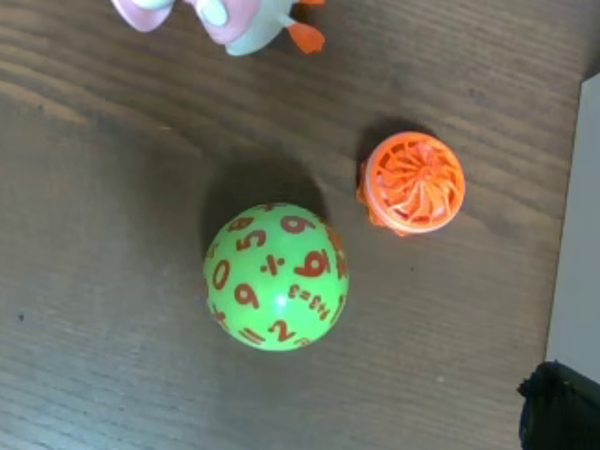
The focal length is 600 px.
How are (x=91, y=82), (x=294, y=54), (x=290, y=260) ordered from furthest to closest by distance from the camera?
(x=294, y=54)
(x=91, y=82)
(x=290, y=260)

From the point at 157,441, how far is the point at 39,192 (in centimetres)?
13.6

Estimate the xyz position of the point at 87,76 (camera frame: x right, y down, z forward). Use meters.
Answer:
(-0.114, -0.080, 0.306)

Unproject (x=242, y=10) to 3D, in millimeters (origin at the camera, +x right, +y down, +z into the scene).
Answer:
(-28, -105, 286)

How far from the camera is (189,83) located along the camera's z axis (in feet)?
1.045

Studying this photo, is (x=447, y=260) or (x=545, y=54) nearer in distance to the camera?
(x=447, y=260)

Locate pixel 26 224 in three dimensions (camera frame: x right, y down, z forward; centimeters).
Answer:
(-13.8, 0.0, 28.8)

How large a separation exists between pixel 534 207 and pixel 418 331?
0.099m

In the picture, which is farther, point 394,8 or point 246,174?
point 394,8

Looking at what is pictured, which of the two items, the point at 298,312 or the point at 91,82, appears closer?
the point at 298,312

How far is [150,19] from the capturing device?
303 mm

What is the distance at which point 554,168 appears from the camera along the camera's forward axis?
0.360 meters

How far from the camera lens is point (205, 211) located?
1.018 ft

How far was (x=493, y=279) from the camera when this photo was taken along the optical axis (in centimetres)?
34.0

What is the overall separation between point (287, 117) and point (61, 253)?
0.139 m

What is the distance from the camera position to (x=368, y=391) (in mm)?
316

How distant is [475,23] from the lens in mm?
364

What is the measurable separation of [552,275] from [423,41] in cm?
15.0

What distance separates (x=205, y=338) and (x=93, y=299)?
2.33 inches

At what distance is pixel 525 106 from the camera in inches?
14.25

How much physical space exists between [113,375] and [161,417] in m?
0.031

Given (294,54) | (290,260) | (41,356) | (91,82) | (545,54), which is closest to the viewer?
(290,260)

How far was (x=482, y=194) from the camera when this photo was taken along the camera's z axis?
34.7 centimetres
